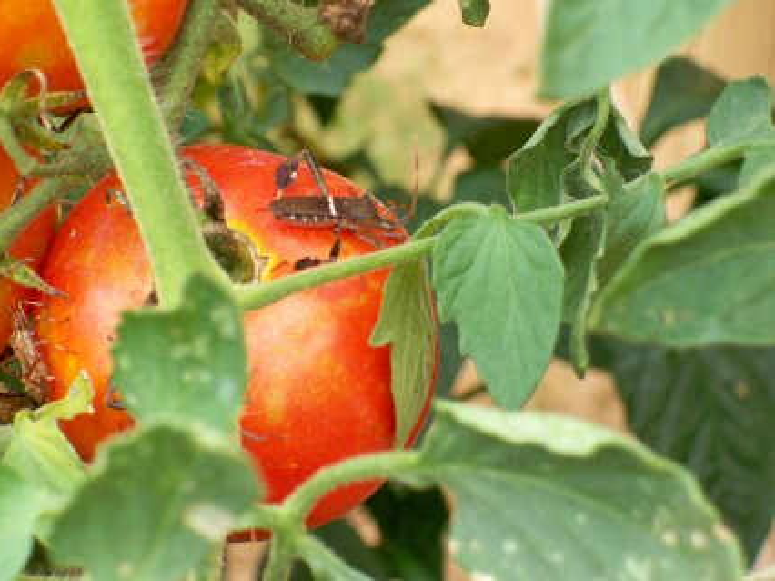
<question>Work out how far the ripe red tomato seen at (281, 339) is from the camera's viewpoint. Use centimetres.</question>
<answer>33.3</answer>
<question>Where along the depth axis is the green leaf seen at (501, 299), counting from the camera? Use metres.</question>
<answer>0.322</answer>
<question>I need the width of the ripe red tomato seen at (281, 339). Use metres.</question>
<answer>0.063</answer>
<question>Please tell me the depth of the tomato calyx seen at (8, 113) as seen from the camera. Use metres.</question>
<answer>0.329</answer>
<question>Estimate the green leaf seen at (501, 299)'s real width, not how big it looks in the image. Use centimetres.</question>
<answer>1.8</answer>
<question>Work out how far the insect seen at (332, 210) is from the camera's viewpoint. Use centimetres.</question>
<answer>34.6</answer>
